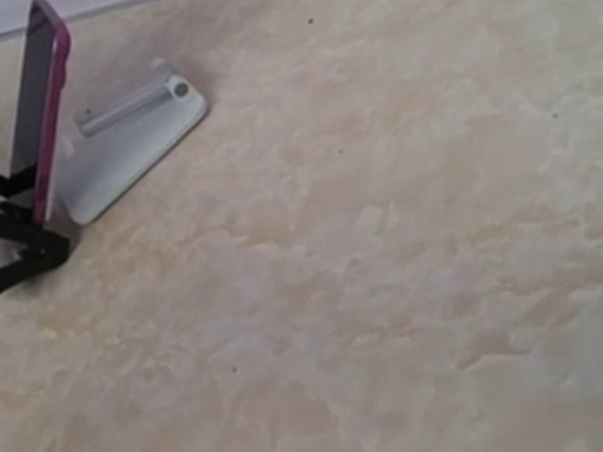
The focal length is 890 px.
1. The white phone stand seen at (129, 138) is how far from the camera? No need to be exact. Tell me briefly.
Roughly 55 centimetres from the viewpoint.
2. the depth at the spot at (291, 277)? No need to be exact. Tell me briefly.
About 42 centimetres from the camera.
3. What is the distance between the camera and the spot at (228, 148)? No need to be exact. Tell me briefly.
Looks like 50 centimetres.
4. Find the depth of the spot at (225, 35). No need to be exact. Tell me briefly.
It's roughly 58 centimetres from the lens.
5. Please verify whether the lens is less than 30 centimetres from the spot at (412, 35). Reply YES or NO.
NO
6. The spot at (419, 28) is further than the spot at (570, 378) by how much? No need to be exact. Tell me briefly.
The spot at (419, 28) is 16 centimetres farther back.
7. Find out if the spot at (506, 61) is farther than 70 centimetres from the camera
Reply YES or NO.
NO
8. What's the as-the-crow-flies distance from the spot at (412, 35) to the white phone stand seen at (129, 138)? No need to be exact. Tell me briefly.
I'd say 19 centimetres.
